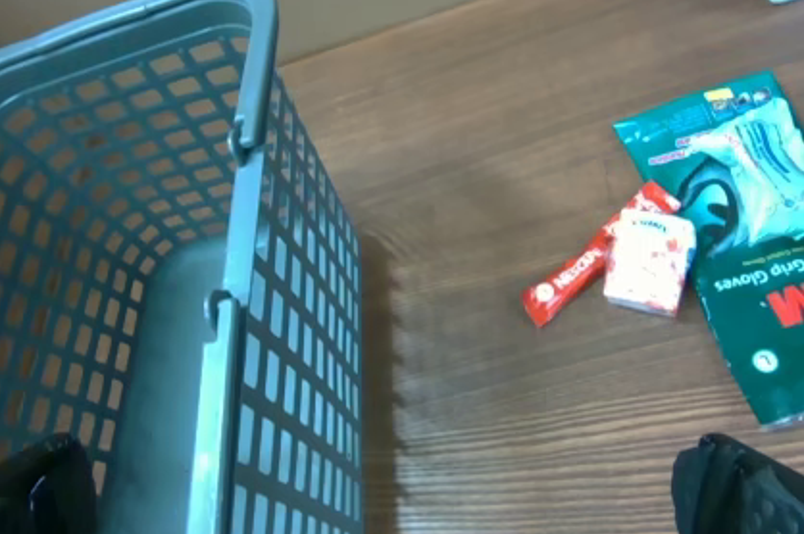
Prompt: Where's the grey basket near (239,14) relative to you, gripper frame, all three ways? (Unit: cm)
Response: left: 10.4 cm / up: 2.8 cm / forward: 37.2 cm

